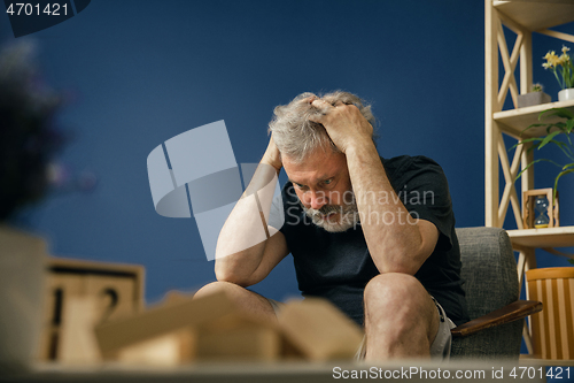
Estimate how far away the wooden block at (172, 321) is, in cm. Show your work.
Edges: (97, 342), (225, 296)
Actual size ≈ 9.5 cm
Size in pixels = √((225 - 97)² + (342 - 296)²) = 136 px
Focal length ≈ 500 px
Depth = focal length × actual size / size in pixels = 500 × 9.5 / 136 = 34.9 cm
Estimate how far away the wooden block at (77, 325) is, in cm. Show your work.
Edges: (80, 296), (78, 363)
Actual size ≈ 5.4 cm
Size in pixels = √((80 - 78)² + (363 - 296)²) = 67 px
Depth = focal length × actual size / size in pixels = 500 × 5.4 / 67 = 40.3 cm
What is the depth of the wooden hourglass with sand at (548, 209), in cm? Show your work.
Edges: (540, 188), (540, 228)
Actual size ≈ 16.3 cm
Size in pixels = 228 - 188 = 40 px
Depth = focal length × actual size / size in pixels = 500 × 16.3 / 40 = 203.8 cm
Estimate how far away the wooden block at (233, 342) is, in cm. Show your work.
Edges: (197, 342), (280, 344)
Actual size ≈ 5.9 cm
Size in pixels = √((280 - 197)² + (344 - 342)²) = 83 px
Depth = focal length × actual size / size in pixels = 500 × 5.9 / 83 = 35.5 cm
